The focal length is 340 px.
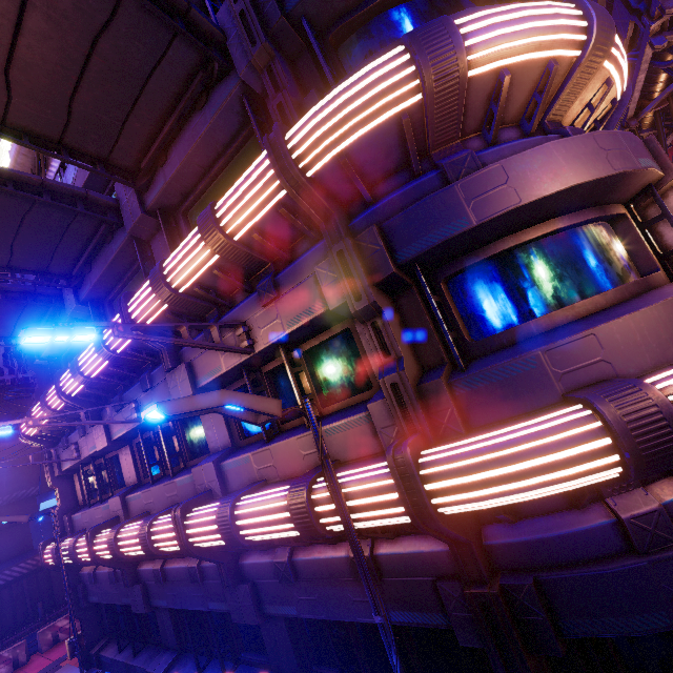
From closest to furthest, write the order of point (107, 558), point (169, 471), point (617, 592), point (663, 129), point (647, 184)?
point (617, 592)
point (647, 184)
point (169, 471)
point (107, 558)
point (663, 129)

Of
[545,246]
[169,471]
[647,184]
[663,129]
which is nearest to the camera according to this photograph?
[545,246]

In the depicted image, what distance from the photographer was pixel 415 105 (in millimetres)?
4246

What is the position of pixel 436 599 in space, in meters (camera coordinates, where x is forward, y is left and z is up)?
(4.55, -1.36, -3.56)

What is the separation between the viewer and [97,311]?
37.4ft

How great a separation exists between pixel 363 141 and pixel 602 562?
5.72 m

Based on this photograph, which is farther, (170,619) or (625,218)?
(170,619)

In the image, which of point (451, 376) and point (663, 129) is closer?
point (451, 376)

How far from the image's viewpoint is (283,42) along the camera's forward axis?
18.9 feet

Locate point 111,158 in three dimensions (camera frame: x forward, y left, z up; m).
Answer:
(7.69, 5.13, 4.07)

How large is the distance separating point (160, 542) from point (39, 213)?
8.40 meters

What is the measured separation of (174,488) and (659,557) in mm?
8895

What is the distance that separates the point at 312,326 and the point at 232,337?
6.27 feet

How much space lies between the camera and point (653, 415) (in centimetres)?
300

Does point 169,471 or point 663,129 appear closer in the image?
point 169,471

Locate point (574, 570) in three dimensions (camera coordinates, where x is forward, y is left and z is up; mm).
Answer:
(3701, -2620, -2573)

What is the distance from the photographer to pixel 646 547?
3.55 meters

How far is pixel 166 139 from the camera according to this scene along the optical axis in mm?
7406

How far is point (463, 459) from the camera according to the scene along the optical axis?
3576 millimetres

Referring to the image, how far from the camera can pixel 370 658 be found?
19.9 feet

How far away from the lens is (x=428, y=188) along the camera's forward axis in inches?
183

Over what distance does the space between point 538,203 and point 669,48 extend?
367 inches

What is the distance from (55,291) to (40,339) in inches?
383
